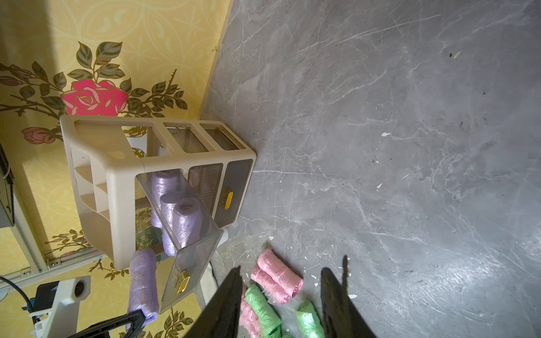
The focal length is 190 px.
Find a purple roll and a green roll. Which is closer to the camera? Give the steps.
Purple roll: pixel (143, 290), depth ≈ 27.7 cm
Green roll: pixel (310, 326), depth ≈ 34.9 cm
Comparison: 27.7 < 34.9
Answer: purple roll
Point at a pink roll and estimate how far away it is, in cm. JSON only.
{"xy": [269, 262], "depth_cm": 41.1}
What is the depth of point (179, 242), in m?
0.241
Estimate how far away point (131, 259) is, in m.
0.335
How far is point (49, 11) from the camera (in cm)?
31.7
